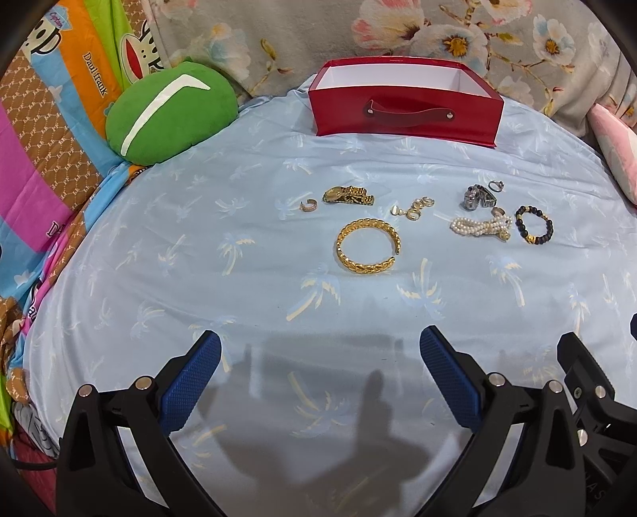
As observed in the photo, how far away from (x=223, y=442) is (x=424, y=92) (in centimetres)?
46.1

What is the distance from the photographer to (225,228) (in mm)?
261

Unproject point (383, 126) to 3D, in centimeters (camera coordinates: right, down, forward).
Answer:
(10.5, -21.4, 34.9)

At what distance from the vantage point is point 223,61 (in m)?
0.463

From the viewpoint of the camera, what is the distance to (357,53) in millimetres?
448

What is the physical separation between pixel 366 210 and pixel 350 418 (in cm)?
19.4

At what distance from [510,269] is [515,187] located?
0.529 feet

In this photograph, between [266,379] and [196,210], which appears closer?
[266,379]

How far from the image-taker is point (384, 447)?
113 millimetres

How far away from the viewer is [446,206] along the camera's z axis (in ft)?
0.781

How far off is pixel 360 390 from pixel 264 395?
0.064 meters

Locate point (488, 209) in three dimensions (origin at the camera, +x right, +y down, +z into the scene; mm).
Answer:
(196, -56, 229)

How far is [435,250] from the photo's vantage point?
202 millimetres

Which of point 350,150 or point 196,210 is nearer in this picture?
point 196,210

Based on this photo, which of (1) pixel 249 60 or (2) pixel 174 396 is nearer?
(2) pixel 174 396

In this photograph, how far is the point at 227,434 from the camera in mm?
127

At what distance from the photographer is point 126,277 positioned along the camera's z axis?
0.777ft

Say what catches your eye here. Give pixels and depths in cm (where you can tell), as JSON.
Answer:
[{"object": "red box", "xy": [406, 107], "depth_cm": 31.1}, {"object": "gold bangle", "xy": [367, 250]}, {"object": "pearl bracelet", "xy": [480, 227]}, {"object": "small ring", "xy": [311, 204]}, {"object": "pale blue sheet", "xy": [159, 247], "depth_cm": 26.2}, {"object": "dark bead bracelet", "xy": [534, 229]}]
